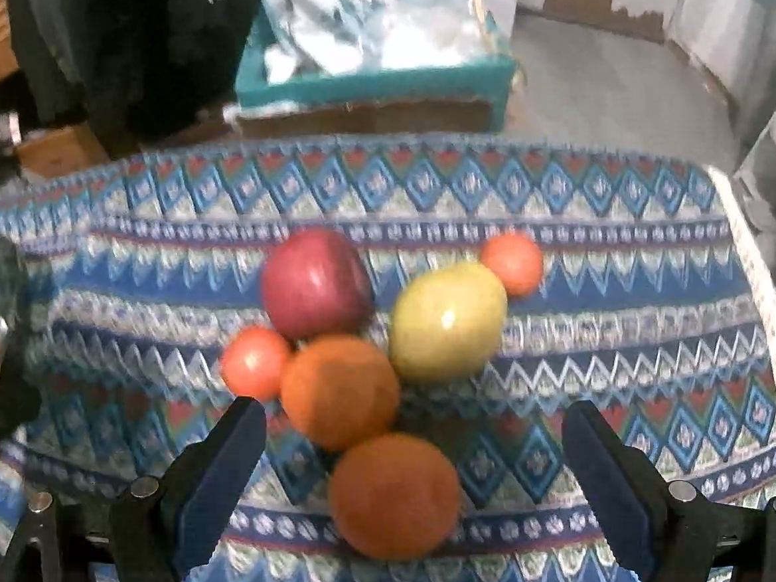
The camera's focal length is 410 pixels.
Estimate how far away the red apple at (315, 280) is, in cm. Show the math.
Actual size ≈ 6.1 cm
Edges: (308, 228), (322, 333)
Size in the image = √((322 - 308)² + (333 - 228)²) = 106 px
Distance from the camera = focal length · actual size / size in the image = 410 · 6.1 / 106 = 23.6 cm
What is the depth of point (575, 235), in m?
0.30
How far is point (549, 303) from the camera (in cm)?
28.0
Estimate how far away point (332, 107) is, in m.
0.46
